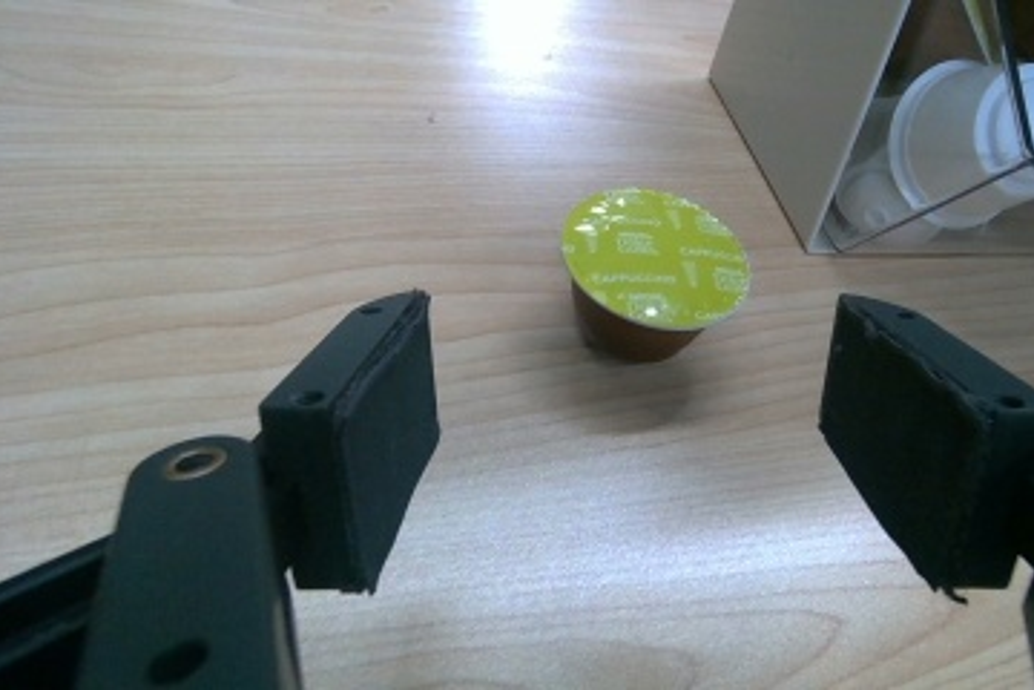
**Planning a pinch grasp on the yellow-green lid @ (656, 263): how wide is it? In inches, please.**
2.0 inches

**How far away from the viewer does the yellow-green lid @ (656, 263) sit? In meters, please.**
0.167 meters

